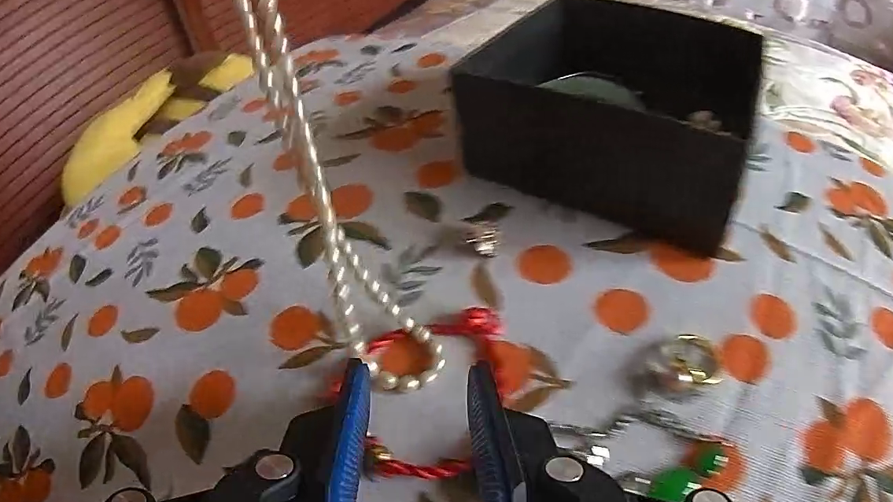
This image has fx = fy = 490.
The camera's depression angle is 45°.
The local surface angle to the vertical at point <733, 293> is 90°.
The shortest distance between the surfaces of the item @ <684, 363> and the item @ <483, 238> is 76 mm.
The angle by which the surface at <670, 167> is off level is 89°.
